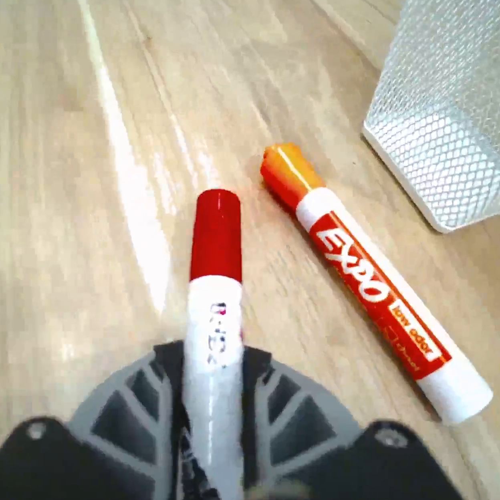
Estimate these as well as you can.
Does the width of the red cap near 216,255 exceed 0.04 meters? Format: JSON
=> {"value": false}
Looking at this picture, how long is the marker near 429,355? I need it in metres. Format: JSON
=> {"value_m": 0.119}
To pick up the marker near 429,355, how wide is it across? I need it in metres. Format: JSON
=> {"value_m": 0.017}
